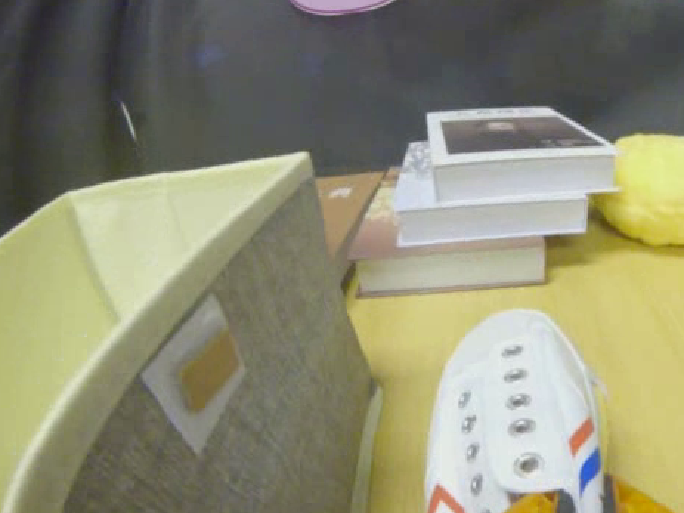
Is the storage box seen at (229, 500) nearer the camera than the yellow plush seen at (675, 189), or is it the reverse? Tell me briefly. The storage box is nearer.
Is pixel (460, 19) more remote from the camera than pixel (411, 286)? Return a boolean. True
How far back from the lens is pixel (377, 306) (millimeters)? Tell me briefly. Around 425 mm.
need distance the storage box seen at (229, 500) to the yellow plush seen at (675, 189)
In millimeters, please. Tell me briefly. Approximately 469 mm.
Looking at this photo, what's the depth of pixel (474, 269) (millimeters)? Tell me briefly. I'd say 419 mm.
